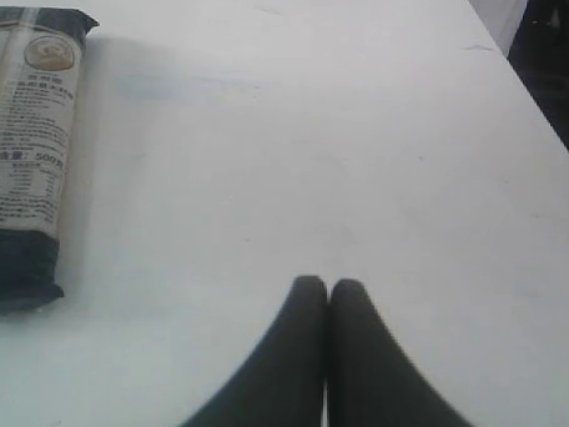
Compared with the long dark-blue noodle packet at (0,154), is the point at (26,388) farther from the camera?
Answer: no
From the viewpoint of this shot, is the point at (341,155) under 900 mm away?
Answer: yes
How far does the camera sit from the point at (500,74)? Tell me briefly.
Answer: 543 mm from the camera.
